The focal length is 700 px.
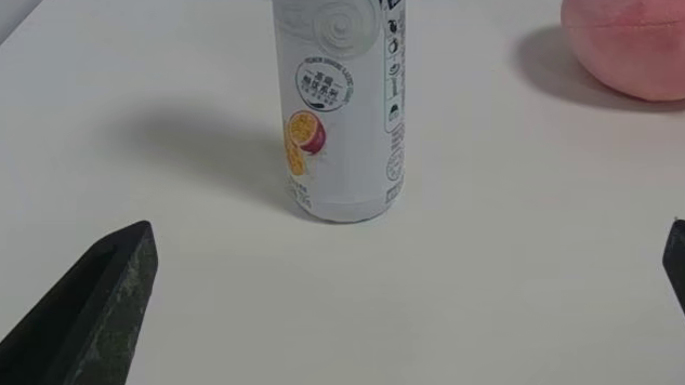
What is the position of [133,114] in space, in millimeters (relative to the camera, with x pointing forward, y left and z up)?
(411, 121, 45)

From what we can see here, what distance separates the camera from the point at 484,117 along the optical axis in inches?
15.48

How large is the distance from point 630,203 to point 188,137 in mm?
231

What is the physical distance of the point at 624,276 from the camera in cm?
29.1

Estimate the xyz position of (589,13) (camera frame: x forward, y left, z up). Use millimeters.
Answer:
(382, -132, 95)

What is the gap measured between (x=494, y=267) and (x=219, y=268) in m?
0.119

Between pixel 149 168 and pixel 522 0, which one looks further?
pixel 522 0

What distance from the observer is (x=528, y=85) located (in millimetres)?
417

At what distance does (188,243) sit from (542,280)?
0.157m

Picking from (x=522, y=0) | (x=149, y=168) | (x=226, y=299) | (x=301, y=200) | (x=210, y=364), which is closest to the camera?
(x=210, y=364)

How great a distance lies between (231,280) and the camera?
0.298 metres

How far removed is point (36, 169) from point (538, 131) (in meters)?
0.268

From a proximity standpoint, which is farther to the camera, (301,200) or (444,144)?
(444,144)

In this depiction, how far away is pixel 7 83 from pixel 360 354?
31.4cm

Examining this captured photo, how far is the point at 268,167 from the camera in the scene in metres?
0.364

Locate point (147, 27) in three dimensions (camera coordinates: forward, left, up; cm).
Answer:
(50.5, 13.7, 11.5)

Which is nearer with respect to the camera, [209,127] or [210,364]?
[210,364]

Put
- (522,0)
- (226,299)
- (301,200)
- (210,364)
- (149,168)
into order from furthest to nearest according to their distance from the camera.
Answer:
(522,0)
(149,168)
(301,200)
(226,299)
(210,364)

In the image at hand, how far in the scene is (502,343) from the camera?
265 millimetres

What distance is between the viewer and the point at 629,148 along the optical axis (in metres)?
0.363

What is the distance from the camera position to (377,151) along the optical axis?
1.006ft

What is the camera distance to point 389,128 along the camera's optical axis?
0.305m

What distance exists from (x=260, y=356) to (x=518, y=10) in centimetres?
34.2
